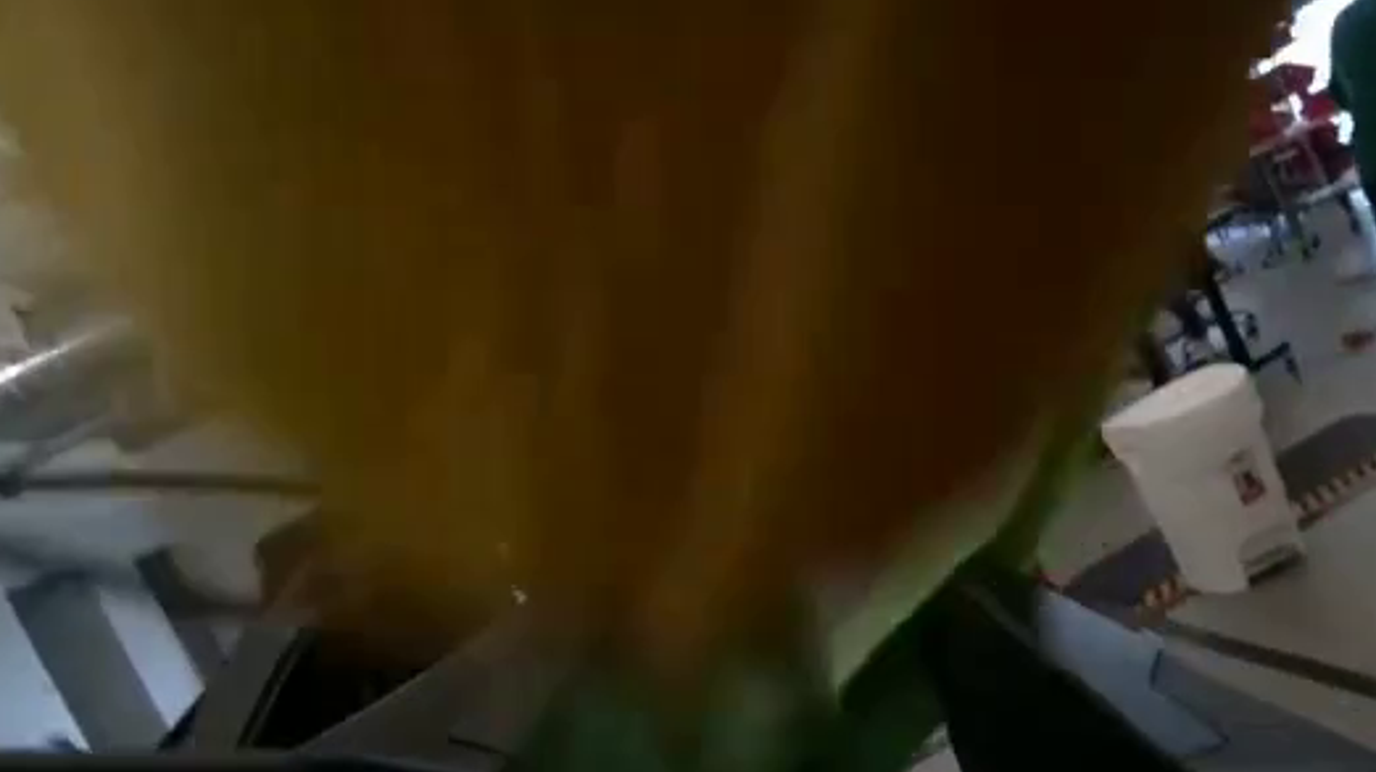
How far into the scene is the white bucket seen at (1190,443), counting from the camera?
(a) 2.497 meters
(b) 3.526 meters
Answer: (a) 2.497 meters
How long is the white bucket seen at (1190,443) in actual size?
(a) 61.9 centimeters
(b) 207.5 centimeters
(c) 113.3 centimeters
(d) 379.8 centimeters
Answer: (a) 61.9 centimeters
